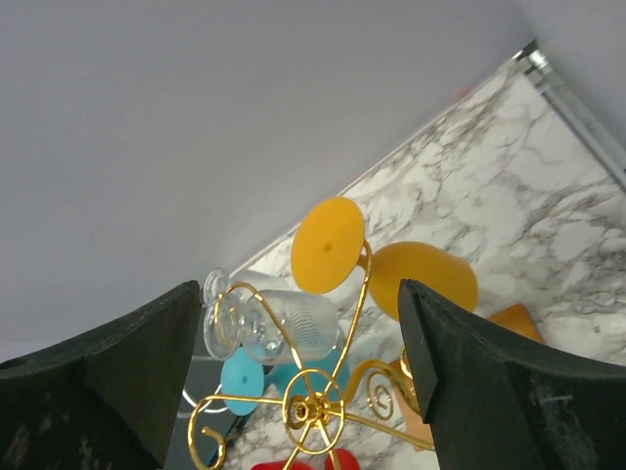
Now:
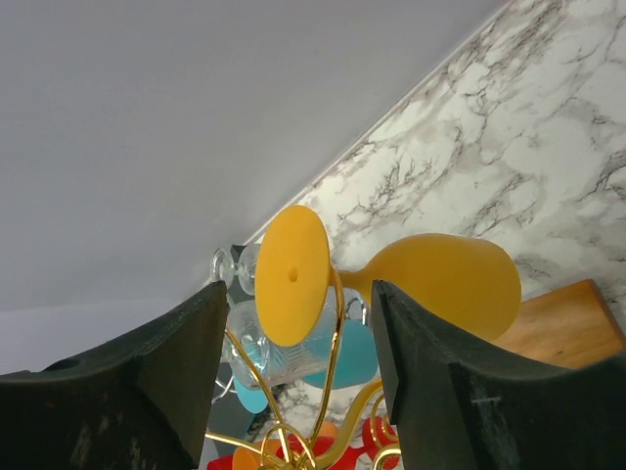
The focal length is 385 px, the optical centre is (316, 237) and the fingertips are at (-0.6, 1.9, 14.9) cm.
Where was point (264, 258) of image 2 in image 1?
[299, 239]
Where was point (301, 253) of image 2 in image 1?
[337, 231]
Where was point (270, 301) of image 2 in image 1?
[304, 264]
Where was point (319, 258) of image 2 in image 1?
[354, 235]
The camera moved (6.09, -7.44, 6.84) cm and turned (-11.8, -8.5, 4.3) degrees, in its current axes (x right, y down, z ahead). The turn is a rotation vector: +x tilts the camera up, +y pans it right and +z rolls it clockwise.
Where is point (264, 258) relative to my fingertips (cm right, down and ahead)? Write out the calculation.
Match in image 1: (299, 239)
Lens distortion: small
With the camera's turn undone = (299, 239) rotated by (11.8, 8.5, -4.3) degrees = (354, 158)
Disparity in y = 158 - 258 = -100 px
Pixels from centre = 158 - 237 = -79 px
Depth = (focal length * move down - pixels from centre * move ahead) / disparity = (385 * (-7.44) - (-79) * 6.84) / (-100) = (-2864.4 - (-540.36)) / (-100) = -2324.04 / (-100) = 23.2 cm
Right of the camera = (x - centre x) * depth / focal length = (264 - 316) * 23.2 / 385 = -3.1 cm
Down from the camera = (y - centre y) * depth / focal length = (258 - 237) * 23.2 / 385 = 1.3 cm
From the fingertips = (right, down, depth) - fingertips = (-3.1, 1.3, 23.2) - (-0.6, 1.9, 14.9) = (-2.5, -0.6, 8.3) cm
Between the fingers? no
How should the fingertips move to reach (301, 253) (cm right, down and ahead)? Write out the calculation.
Match in image 1: (337, 231)
Lens distortion: small
With the camera's turn undone = (337, 231) rotated by (11.8, 8.5, -4.3) degrees = (393, 145)
Disparity in y = 145 - 253 = -108 px
Pixels from centre = 145 - 237 = -92 px
Depth = (focal length * move down - pixels from centre * move ahead) / disparity = (385 * (-7.44) - (-92) * 6.84) / (-108) = (-2864.4 - (-629.28)) / (-108) = -2235.12 / (-108) = 20.7 cm
Right of the camera = (x - centre x) * depth / focal length = (301 - 316) * 20.7 / 385 = -0.8 cm
Down from the camera = (y - centre y) * depth / focal length = (253 - 237) * 20.7 / 385 = 0.9 cm
From the fingertips = (right, down, depth) - fingertips = (-0.8, 0.9, 20.7) - (-0.6, 1.9, 14.9) = (-0.2, -1.0, 5.8) cm
Between the fingers? no
